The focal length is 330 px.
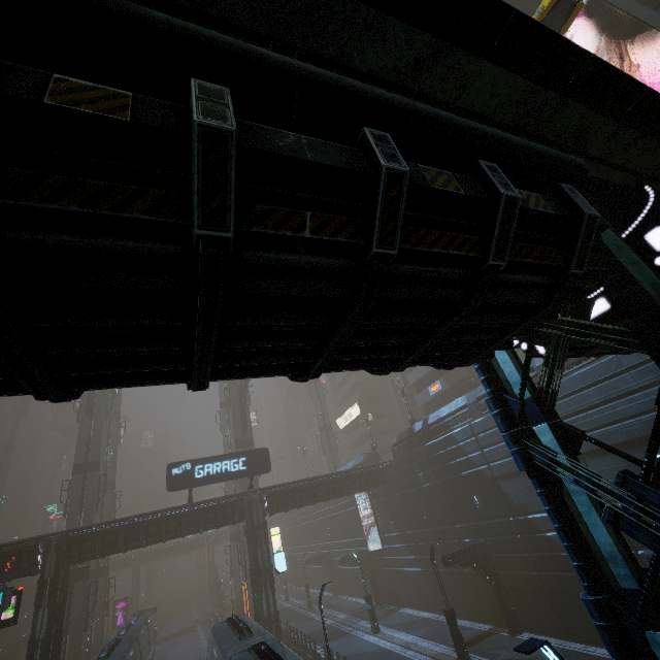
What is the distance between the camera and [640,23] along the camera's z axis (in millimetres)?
36062

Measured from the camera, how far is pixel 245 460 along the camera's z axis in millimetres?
26875

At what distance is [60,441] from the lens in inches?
3002

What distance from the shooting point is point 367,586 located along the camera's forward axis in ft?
121

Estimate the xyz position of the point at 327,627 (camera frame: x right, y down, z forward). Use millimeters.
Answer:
(-244, 28174, 31250)

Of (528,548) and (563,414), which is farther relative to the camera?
(528,548)

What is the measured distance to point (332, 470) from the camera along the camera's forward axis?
5203 centimetres

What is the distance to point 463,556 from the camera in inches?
834

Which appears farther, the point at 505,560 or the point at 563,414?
the point at 505,560

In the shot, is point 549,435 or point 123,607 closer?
point 549,435

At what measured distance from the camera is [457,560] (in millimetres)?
20844

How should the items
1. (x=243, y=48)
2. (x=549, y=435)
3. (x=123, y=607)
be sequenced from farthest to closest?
(x=123, y=607) > (x=549, y=435) > (x=243, y=48)

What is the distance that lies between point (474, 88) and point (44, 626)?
32.9 m

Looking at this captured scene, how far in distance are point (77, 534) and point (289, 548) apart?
49317 millimetres

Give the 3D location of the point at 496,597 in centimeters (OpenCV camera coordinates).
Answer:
(1048, 1684, 2077)

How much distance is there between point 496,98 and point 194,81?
11.1ft

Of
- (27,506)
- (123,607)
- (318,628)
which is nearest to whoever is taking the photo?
(318,628)

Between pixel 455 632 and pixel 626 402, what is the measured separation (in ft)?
51.0

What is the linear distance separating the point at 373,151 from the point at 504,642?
91.1 feet

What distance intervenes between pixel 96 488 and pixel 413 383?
36.9 metres

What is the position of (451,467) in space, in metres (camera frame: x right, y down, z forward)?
(9.20, 10.45, 25.05)

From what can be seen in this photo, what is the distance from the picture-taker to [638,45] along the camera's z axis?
37.7m

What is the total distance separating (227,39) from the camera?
2.44 m
